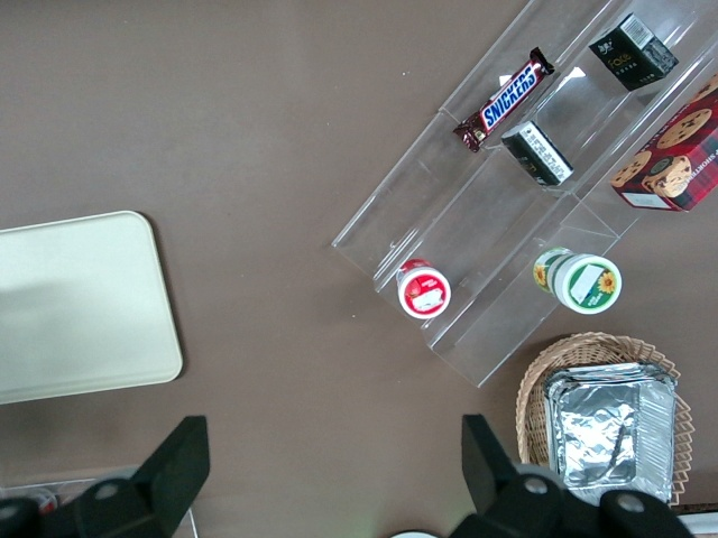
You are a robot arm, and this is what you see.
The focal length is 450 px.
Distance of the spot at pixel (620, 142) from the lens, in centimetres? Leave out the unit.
53.0
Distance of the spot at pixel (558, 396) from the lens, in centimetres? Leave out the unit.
59.0
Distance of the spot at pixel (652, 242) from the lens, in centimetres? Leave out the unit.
61.0
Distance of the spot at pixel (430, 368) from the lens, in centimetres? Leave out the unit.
64.7
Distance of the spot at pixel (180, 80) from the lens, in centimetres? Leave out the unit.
58.1
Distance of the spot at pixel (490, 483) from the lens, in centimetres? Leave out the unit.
10.7
